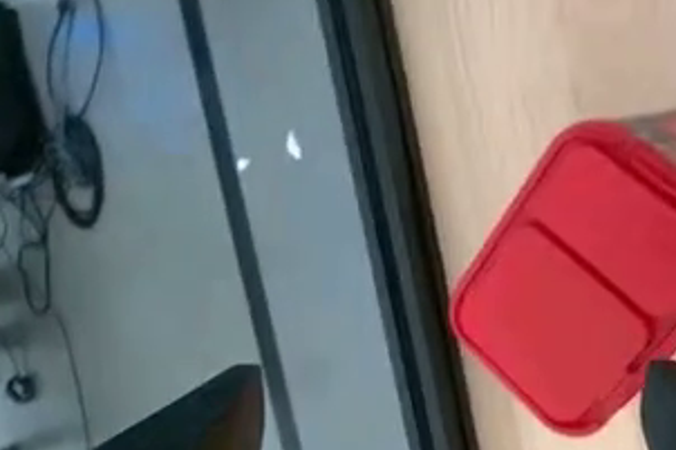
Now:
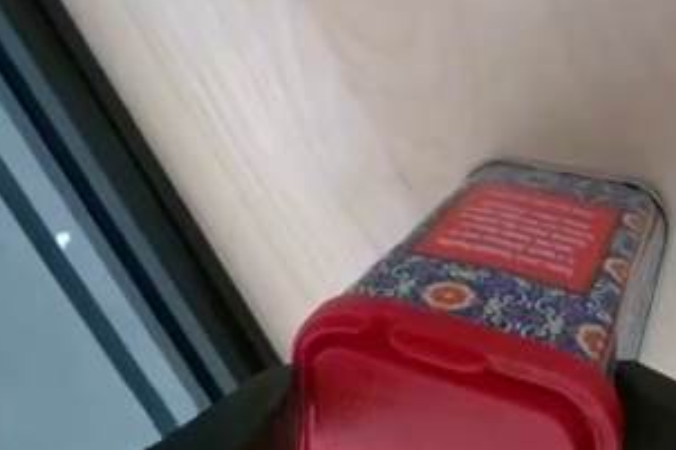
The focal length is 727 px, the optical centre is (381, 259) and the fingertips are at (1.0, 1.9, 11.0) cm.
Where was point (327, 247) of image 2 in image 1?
[502, 139]
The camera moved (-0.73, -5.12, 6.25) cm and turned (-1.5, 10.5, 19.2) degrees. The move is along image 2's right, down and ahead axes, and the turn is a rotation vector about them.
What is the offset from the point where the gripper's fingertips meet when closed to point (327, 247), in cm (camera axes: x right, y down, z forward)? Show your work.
Match in image 1: (502, 139)
Lens distortion: small
Without the rotation = (502, 139) rotated by (1.5, -10.5, -19.2) degrees = (321, 110)
Disparity in y = 110 - 247 = -137 px
Pixels from centre = 110 - 259 = -149 px
Depth = (focal length * move down - pixels from centre * move ahead) / disparity = (727 * (-5.12) - (-149) * 6.25) / (-137) = (-3722.24 - (-931.25)) / (-137) = -2790.99 / (-137) = 20.4 cm
Right of the camera = (x - centre x) * depth / focal length = (327 - 381) * 20.4 / 727 = -1.5 cm
Down from the camera = (y - centre y) * depth / focal length = (247 - 259) * 20.4 / 727 = -0.3 cm
Offset = (right, down, depth) - fingertips = (-1.5, -0.3, 20.4) - (1.0, 1.9, 11.0) = (-2.5, -2.2, 9.4) cm
Between the fingers? no
